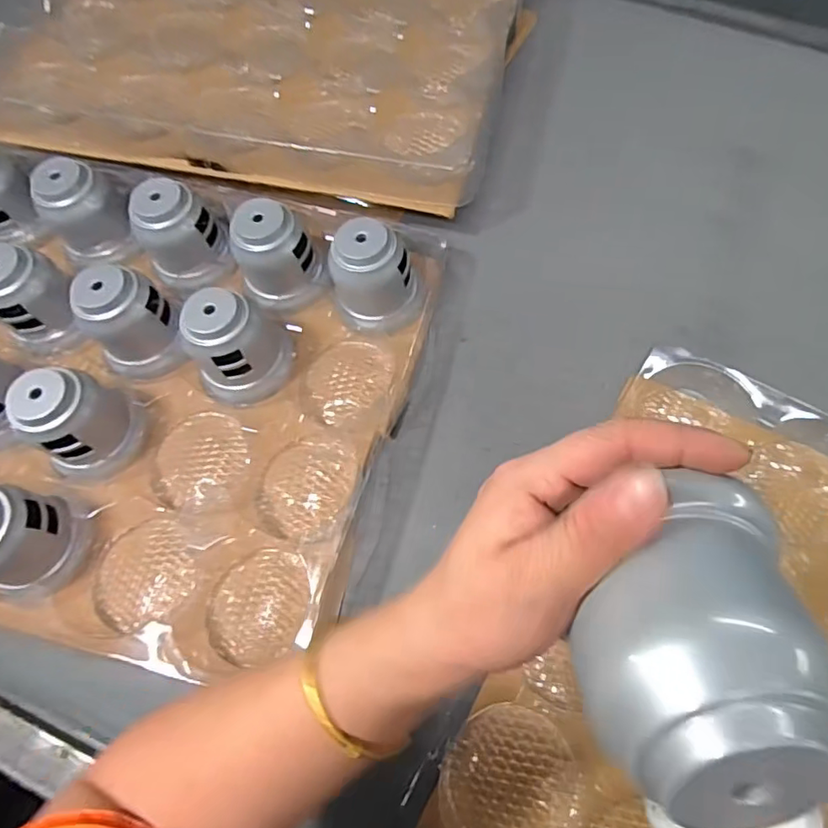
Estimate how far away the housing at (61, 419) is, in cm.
46.7
